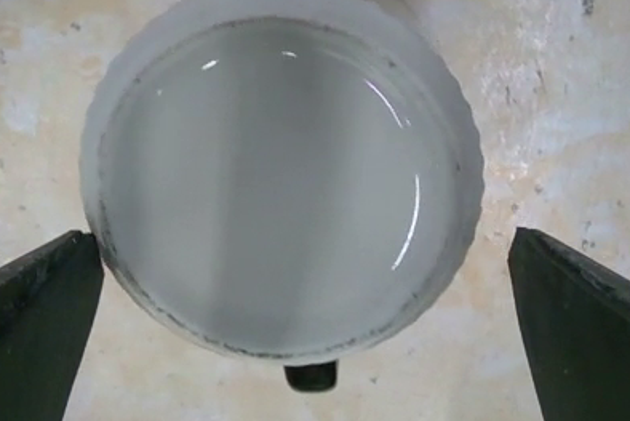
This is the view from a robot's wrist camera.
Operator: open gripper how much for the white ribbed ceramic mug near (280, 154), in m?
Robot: 0.079 metres
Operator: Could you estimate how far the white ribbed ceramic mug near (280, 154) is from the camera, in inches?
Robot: 5.3 inches
